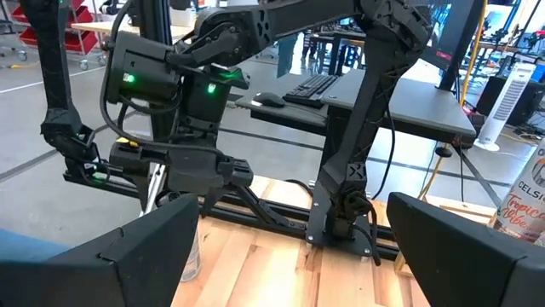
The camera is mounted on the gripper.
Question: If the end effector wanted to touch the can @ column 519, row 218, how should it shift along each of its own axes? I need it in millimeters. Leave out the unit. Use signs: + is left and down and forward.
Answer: [-254, 109, 151]

